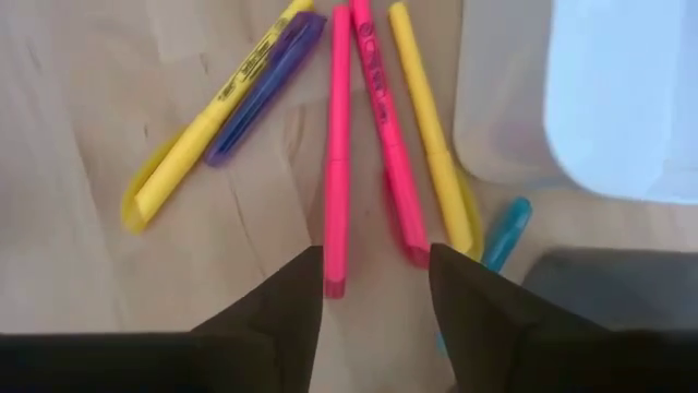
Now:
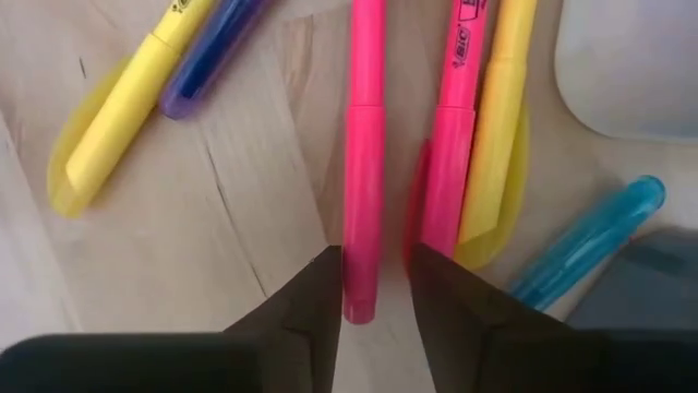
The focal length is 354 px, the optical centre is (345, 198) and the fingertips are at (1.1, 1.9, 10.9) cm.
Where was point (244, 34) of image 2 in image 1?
[262, 114]
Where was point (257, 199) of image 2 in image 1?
[265, 218]
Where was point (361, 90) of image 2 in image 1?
[336, 150]
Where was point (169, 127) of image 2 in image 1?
[207, 172]
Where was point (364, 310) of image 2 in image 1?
[339, 289]
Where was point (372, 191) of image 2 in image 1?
[343, 211]
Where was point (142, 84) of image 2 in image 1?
[194, 143]
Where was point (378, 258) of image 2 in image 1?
[348, 252]
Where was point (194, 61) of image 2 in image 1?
[231, 130]
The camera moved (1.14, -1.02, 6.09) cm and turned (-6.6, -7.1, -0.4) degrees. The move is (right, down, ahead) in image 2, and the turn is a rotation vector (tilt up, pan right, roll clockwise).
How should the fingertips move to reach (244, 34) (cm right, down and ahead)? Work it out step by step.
Same point in image 1: (262, 114)
Lens distortion: small
Corrected for the turn = (262, 114) rotated by (6.6, 7.1, 0.4) degrees = (306, 71)
Disparity in x = 306 - 244 = 62 px
Pixels from centre = 306 - 345 = -39 px
Depth = (focal length * move right - pixels from centre * move ahead) / disparity = (354 * 1.14 - (-39) * 6.09) / 62 = (403.56 - (-237.51)) / 62 = 641.07 / 62 = 10.3 cm
Right of the camera = (x - centre x) * depth / focal length = (244 - 345) * 10.3 / 354 = -2.9 cm
Down from the camera = (y - centre y) * depth / focal length = (34 - 198) * 10.3 / 354 = -4.8 cm
Offset = (right, down, depth) - fingertips = (-2.9, -4.8, 10.3) - (1.1, 1.9, 10.9) = (-4.0, -6.7, -0.6) cm
Would the fingertips close on that exact spot? no
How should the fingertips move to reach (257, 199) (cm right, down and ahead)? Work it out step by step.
Same point in image 1: (265, 218)
Lens distortion: small
Corrected for the turn = (265, 218) rotated by (6.6, 7.1, 0.4) degrees = (310, 177)
Disparity in x = 310 - 257 = 53 px
Pixels from centre = 310 - 345 = -35 px
Depth = (focal length * move right - pixels from centre * move ahead) / disparity = (354 * 1.14 - (-35) * 6.09) / 53 = (403.56 - (-213.15)) / 53 = 616.71 / 53 = 11.6 cm
Right of the camera = (x - centre x) * depth / focal length = (257 - 345) * 11.6 / 354 = -2.9 cm
Down from the camera = (y - centre y) * depth / focal length = (199 - 198) * 11.6 / 354 = 0.0 cm
Offset = (right, down, depth) - fingertips = (-2.9, 0.0, 11.6) - (1.1, 1.9, 10.9) = (-4.0, -1.9, 0.7) cm
Would the fingertips close on that exact spot? maybe
